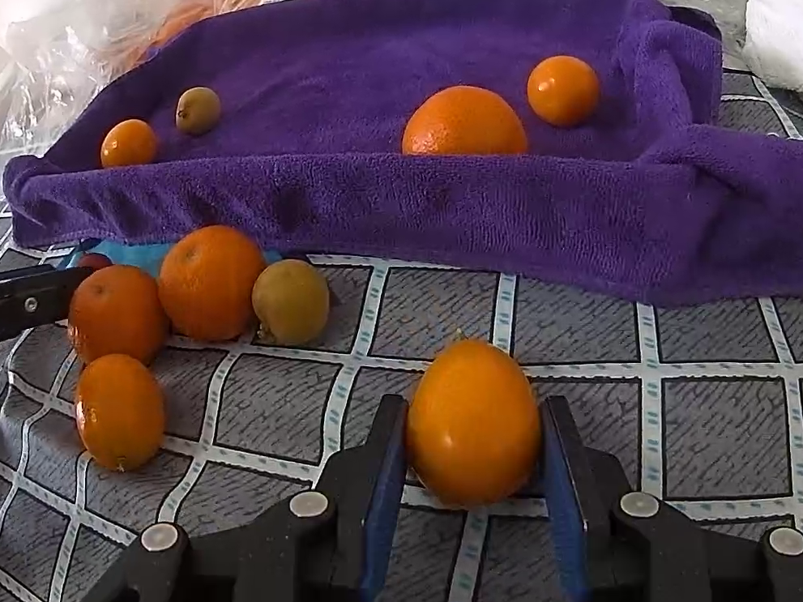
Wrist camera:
* **gripper opening for the large orange at pixel [474, 418]:** 2.9cm
* **camera proximity the large orange at pixel [474, 418] vs the plush purple towel:** The large orange
